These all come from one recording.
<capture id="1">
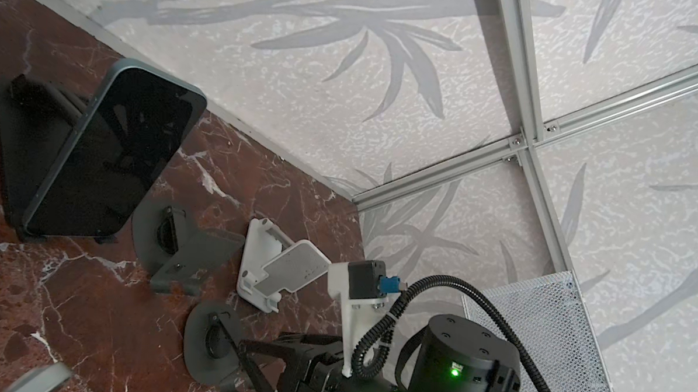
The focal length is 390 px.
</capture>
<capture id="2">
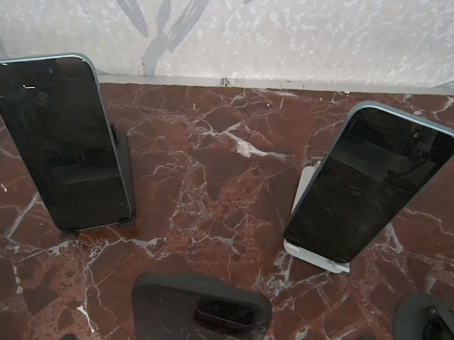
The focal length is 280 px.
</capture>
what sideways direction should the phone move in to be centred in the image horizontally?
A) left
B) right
A
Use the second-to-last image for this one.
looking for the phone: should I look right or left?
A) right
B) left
B
